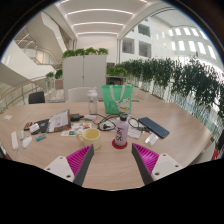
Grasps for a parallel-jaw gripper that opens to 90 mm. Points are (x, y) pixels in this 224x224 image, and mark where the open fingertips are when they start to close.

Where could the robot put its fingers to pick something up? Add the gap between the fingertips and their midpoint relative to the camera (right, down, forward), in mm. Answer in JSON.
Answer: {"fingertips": [[116, 119], [129, 121]], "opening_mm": 61, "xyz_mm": [50, 45, 421]}

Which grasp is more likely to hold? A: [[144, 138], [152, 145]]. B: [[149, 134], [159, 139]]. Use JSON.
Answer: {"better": "B", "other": "slips"}

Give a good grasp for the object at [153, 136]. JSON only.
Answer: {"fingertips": [[146, 136], [157, 141]]}

